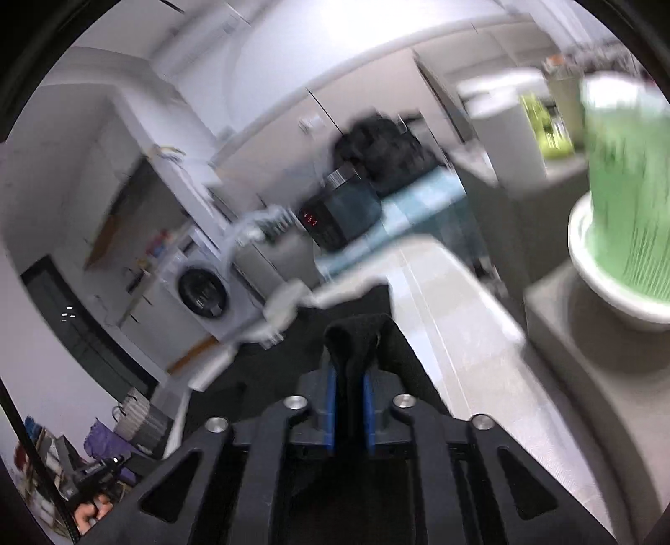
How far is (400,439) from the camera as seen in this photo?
6.6cm

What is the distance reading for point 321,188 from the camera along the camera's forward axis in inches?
33.40

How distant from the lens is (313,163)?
2.135 meters

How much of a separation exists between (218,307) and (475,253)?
6.367 ft

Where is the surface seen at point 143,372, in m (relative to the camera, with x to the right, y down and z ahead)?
(-2.572, 1.092, 2.385)

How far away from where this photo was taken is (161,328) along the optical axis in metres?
2.315

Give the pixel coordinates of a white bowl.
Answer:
(606, 285)

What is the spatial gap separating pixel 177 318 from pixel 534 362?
2.833 metres

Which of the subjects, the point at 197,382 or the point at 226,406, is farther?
the point at 197,382

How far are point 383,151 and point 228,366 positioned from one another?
108.4 centimetres

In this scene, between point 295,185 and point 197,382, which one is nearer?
point 197,382

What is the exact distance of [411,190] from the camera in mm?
993

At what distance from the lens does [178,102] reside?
172.0 centimetres

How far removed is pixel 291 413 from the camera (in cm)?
7.3

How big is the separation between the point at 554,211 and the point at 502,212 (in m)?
0.096

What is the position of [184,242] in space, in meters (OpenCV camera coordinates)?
(-1.307, -0.361, 1.767)

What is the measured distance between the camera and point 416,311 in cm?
32.0

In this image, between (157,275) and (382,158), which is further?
(157,275)
